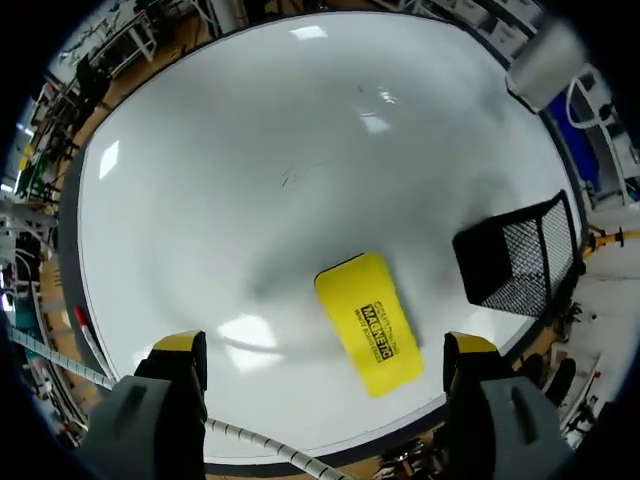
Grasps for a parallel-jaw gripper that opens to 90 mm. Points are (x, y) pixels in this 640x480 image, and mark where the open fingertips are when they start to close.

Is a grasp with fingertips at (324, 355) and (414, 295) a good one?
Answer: Yes

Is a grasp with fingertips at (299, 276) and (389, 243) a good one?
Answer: No

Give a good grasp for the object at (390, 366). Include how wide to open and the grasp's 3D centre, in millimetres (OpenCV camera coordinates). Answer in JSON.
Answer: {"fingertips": [[328, 345], [409, 305]], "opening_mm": 72, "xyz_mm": [35, 63, 153]}

